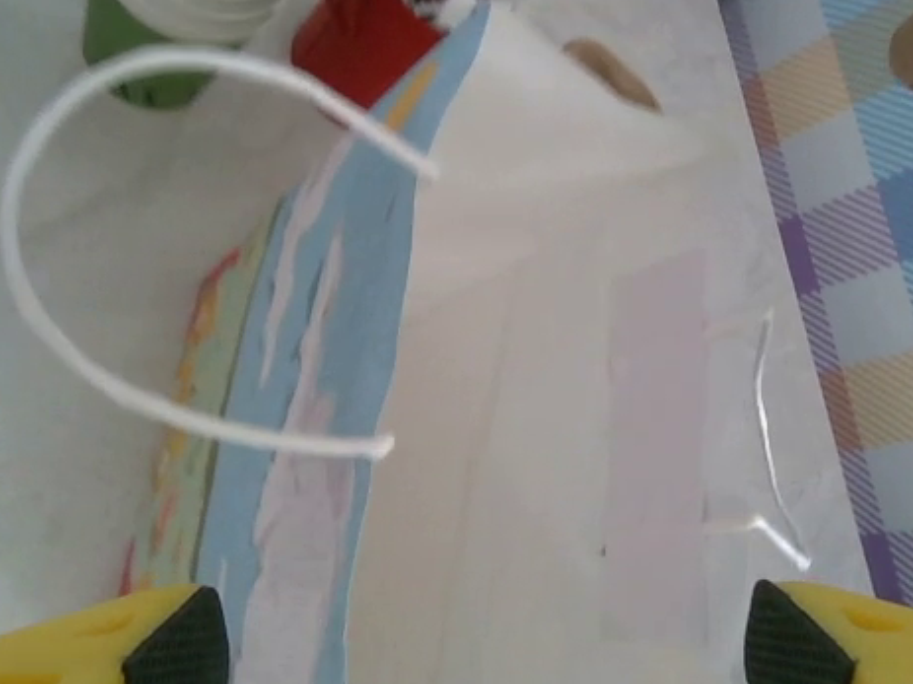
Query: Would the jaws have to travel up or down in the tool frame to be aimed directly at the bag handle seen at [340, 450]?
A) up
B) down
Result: B
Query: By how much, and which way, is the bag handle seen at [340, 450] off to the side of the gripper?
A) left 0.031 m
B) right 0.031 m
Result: A
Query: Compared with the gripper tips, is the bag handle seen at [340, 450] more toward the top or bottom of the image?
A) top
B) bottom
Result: A
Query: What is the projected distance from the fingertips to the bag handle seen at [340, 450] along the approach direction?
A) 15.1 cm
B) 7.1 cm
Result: B
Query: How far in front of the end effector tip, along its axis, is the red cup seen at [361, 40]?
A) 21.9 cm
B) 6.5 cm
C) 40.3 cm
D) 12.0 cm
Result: C
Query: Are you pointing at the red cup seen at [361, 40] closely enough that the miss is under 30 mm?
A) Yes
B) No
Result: B
